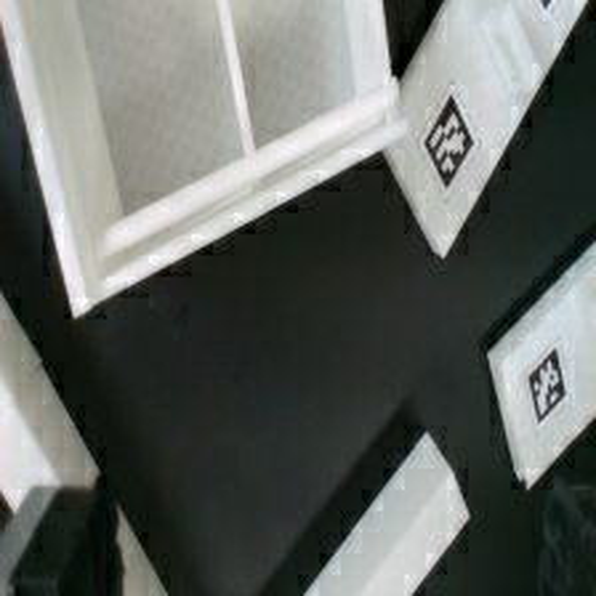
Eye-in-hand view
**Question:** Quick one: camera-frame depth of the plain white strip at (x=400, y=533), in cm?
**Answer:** 22.8

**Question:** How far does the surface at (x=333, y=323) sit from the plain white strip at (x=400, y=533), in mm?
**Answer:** 73

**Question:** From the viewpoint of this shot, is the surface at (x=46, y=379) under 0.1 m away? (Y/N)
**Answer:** N

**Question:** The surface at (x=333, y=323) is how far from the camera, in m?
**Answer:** 0.236

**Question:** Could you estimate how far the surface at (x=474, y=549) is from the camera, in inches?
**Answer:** 10.7

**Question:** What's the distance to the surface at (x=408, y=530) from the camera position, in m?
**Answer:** 0.226

